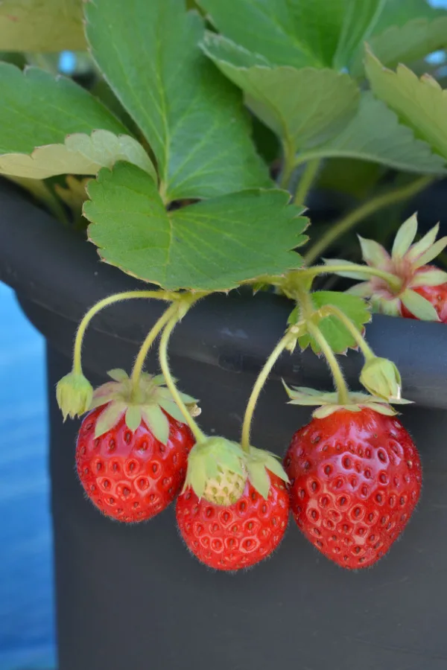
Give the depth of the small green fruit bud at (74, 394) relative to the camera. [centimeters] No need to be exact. About 27 cm.
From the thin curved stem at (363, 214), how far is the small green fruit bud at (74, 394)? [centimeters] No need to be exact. Just about 12 cm.
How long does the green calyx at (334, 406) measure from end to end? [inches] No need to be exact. My estimate is 1 in.
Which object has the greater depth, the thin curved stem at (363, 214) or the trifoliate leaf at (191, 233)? It's the thin curved stem.
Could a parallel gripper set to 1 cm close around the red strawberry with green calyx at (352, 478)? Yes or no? no
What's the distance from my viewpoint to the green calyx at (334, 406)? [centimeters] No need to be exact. Looks like 27 cm.
